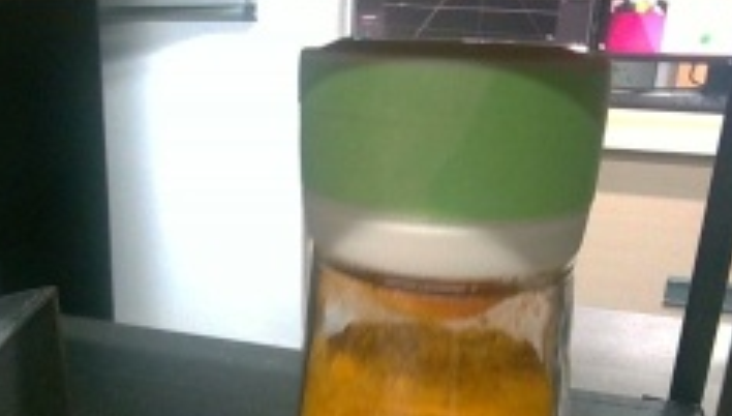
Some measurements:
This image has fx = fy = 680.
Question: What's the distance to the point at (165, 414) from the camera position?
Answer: The point at (165, 414) has a depth from the camera of 249 mm.

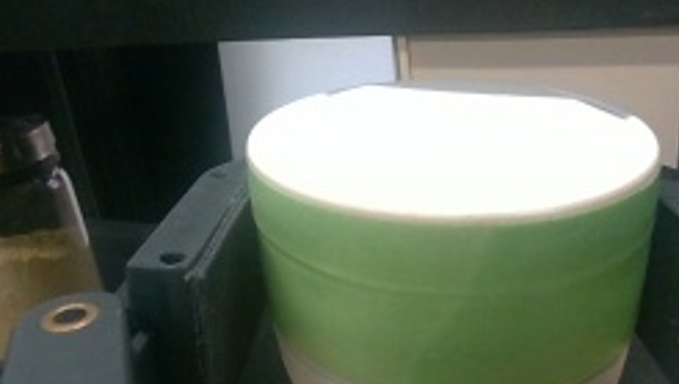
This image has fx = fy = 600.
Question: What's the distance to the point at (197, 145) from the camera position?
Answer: The point at (197, 145) has a depth from the camera of 1786 mm.

